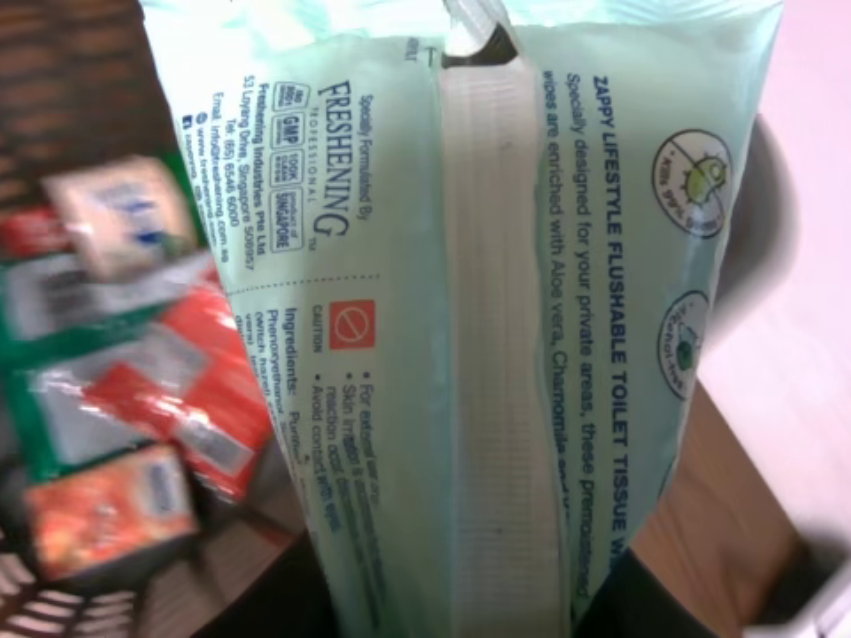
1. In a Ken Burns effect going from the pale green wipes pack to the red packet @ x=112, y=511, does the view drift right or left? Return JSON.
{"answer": "left"}
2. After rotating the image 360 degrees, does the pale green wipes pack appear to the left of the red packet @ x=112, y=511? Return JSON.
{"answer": "no"}
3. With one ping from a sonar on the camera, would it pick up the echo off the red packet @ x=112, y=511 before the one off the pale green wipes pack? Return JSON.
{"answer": "no"}
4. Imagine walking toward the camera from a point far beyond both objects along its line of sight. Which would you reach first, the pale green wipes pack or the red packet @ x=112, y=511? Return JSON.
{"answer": "the red packet"}
